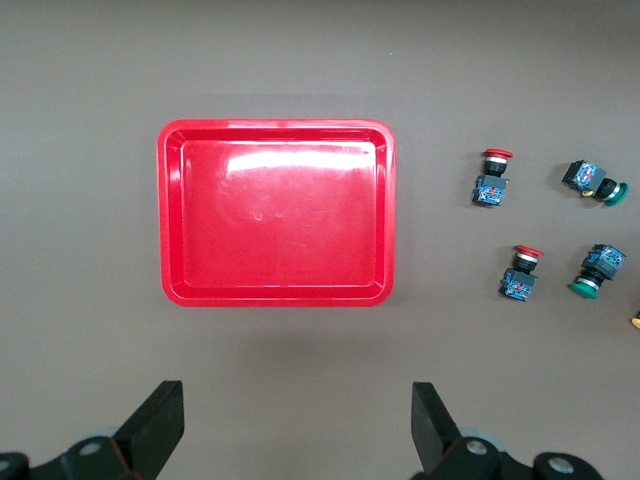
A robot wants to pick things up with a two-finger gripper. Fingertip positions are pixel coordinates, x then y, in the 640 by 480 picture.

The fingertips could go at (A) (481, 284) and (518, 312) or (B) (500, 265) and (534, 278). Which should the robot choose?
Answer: B

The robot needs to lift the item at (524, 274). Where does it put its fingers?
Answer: [[496, 259], [540, 281]]

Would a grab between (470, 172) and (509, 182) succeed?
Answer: Yes

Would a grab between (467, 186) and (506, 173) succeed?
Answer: Yes

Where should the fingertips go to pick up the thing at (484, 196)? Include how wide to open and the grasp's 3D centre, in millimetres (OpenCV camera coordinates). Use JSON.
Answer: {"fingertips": [[467, 174], [511, 184]], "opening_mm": 68, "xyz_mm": [243, -95, 564]}

